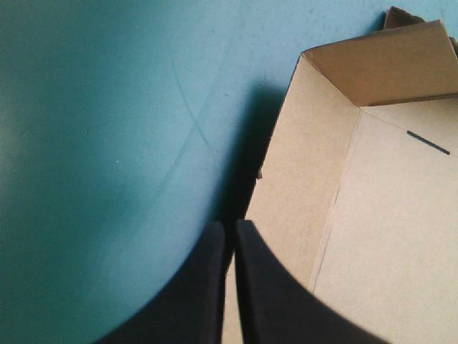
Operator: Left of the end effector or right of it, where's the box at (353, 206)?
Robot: right
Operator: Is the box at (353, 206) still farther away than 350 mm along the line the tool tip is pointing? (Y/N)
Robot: N
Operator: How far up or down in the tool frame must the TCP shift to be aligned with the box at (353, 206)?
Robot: 85 mm down
